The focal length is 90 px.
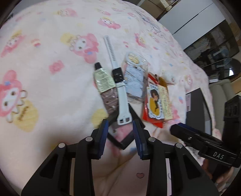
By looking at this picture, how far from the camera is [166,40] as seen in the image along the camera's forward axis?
0.623 meters

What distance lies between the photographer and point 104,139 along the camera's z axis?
8.3 cm

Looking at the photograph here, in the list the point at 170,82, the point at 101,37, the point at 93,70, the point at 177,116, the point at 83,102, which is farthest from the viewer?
the point at 170,82

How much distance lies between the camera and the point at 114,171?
13.9 centimetres

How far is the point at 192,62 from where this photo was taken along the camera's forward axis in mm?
907

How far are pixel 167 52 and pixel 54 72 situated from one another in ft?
1.723

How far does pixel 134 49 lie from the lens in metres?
0.277

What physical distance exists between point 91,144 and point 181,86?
411mm

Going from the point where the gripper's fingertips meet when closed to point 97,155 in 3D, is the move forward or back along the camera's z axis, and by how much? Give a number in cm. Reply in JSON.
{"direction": "back", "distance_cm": 6.8}

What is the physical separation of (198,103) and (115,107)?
324mm

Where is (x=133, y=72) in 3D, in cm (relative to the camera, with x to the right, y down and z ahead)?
(3.6, -6.4, 22.5)

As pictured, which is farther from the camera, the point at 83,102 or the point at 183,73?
the point at 183,73

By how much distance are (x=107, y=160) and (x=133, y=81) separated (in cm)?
17.8

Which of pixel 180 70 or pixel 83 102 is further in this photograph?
pixel 180 70

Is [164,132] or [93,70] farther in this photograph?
[164,132]

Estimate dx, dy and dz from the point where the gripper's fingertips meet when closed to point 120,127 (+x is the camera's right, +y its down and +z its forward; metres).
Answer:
(0.002, 0.024, 0.049)

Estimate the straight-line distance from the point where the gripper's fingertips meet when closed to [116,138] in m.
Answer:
0.059

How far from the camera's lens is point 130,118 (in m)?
0.158

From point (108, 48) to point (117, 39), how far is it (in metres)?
0.060

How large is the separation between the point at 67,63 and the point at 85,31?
11.8 cm

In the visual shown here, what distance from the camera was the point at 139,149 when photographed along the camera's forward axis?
0.225 ft

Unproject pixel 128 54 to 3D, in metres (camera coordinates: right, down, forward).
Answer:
(0.026, -0.127, 0.245)

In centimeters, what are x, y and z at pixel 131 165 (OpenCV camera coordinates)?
(2.3, 13.6, 15.3)

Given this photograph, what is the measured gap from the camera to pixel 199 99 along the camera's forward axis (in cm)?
26.7

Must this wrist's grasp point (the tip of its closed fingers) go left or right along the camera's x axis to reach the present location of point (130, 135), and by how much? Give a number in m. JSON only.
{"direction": "right", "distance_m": 0.022}

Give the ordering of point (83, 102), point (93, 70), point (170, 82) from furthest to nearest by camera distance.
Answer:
point (170, 82)
point (93, 70)
point (83, 102)

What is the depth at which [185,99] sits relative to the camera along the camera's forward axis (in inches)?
12.12
